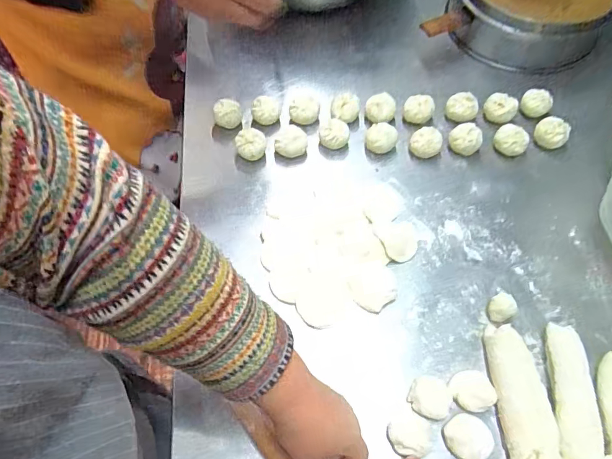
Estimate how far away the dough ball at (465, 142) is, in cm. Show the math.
Edges: (465, 122), (465, 158)
Real size ≈ 4.8 cm
Size in the image = 158 - 122 = 36 px
Focal length ≈ 420 px
Distance from the camera = focal length * real size / size in the image = 420 * 4.8 / 36 = 56.0 cm
